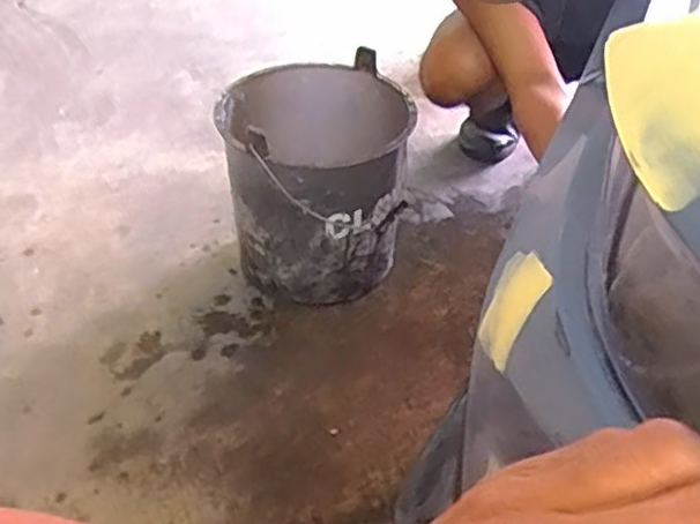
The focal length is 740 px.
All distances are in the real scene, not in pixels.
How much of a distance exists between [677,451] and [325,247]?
3.042 feet

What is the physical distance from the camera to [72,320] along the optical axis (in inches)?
46.19

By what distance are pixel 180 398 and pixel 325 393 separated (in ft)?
0.684

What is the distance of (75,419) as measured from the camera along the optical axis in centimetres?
102.3

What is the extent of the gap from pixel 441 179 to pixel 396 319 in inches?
15.58

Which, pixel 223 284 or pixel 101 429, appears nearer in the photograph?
pixel 101 429

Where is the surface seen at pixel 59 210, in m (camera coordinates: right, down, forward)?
(-0.556, -0.098, 1.409)

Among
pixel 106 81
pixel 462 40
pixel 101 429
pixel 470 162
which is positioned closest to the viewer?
pixel 101 429

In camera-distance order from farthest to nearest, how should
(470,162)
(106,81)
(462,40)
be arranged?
(106,81), (470,162), (462,40)

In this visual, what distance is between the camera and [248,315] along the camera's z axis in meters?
1.184

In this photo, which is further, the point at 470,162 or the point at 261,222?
the point at 470,162

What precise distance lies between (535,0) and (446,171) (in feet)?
1.423

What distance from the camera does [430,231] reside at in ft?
4.413

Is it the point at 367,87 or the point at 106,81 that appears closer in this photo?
the point at 367,87

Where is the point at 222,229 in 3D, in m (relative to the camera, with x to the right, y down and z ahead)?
(-0.234, -0.060, 1.352)

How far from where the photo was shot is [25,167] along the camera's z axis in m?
1.482

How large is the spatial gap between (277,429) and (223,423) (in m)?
0.077

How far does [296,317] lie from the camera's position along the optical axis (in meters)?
1.180

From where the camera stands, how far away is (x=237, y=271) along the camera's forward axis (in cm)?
125.1

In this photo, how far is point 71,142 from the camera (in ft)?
5.169

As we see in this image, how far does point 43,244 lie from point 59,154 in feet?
0.946

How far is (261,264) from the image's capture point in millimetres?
1166

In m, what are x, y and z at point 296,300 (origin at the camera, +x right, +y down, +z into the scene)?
(-0.086, 0.062, 1.180)
